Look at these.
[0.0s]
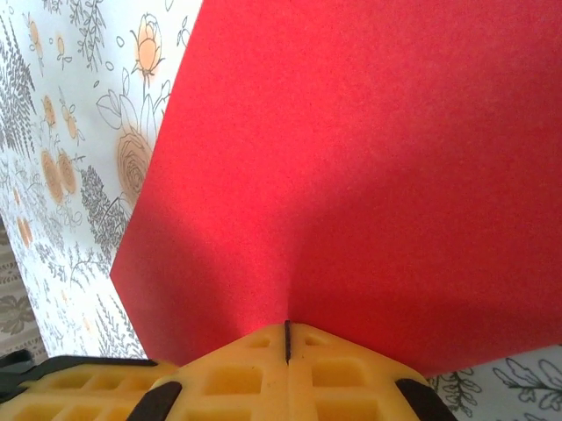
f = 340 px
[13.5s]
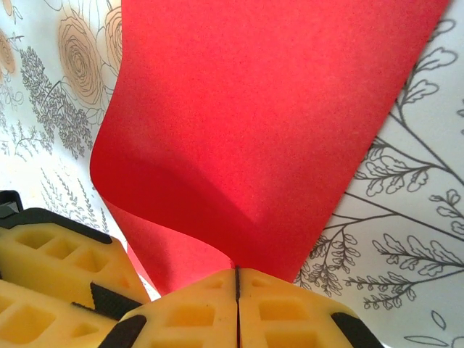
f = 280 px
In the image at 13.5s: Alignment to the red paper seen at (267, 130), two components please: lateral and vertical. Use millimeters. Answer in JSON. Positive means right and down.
{"right_mm": 8, "down_mm": -49}
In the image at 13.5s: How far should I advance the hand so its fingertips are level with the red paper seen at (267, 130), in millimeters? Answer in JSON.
{"estimate_mm": 7}
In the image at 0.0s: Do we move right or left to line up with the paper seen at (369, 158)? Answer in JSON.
{"estimate": "right"}
